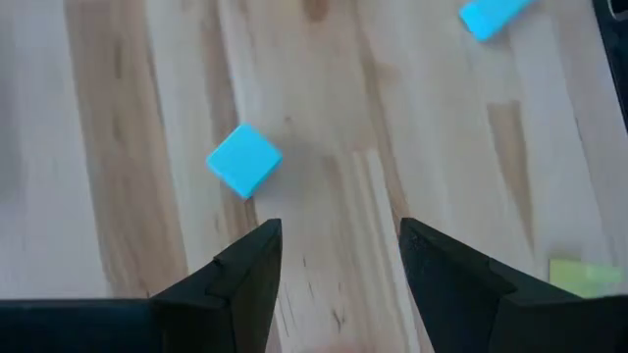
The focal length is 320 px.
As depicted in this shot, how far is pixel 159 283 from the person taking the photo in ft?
0.59

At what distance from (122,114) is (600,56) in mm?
373

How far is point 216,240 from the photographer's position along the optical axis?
0.19m

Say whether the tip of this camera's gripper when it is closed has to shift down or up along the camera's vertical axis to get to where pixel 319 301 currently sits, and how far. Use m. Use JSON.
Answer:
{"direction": "down", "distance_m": 0.057}

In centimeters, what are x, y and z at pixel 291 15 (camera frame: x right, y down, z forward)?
(-1.7, -11.1, 21.3)

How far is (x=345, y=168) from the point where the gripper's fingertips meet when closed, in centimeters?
10.5

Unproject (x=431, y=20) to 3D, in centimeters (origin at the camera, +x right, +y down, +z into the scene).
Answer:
(8.6, -12.0, 23.7)

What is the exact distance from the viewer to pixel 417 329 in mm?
212

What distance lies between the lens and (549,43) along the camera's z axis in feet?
0.85

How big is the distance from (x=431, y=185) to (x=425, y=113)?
0.172ft

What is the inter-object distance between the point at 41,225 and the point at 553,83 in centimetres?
36.8

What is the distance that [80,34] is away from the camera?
0.18 metres

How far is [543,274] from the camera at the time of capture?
0.778 ft

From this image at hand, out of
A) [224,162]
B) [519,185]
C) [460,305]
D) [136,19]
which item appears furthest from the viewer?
[519,185]

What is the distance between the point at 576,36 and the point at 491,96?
0.351 ft

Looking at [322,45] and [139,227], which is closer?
[139,227]

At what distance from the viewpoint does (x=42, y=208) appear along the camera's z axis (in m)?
0.17

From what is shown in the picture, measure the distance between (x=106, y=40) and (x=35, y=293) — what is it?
147mm

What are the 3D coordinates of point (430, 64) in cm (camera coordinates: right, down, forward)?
(8.4, -8.5, 23.3)

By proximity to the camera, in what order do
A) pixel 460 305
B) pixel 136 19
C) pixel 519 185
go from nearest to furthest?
pixel 460 305
pixel 136 19
pixel 519 185

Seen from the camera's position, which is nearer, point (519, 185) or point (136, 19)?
point (136, 19)

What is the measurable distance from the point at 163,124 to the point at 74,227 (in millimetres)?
75

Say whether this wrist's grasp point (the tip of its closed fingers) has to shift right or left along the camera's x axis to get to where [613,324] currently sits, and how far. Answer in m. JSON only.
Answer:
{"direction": "right", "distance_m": 0.026}

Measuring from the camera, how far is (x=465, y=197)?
0.23 metres

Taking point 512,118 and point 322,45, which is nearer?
point 322,45

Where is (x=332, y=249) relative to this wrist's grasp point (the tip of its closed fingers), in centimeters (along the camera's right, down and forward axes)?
(0.0, 2.6, 9.4)

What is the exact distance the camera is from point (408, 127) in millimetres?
224
